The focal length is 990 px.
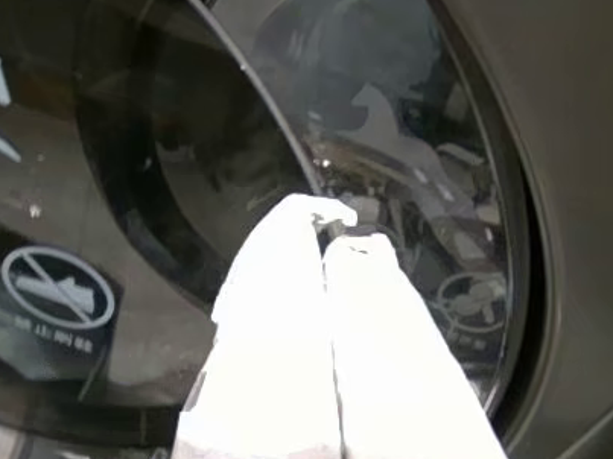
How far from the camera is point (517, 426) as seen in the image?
36.4 centimetres

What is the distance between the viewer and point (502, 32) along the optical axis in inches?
9.19

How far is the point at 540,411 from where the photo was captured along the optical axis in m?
0.354

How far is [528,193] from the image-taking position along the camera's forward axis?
27.5 cm

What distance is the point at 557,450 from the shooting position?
1.216ft

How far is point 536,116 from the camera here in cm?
25.0
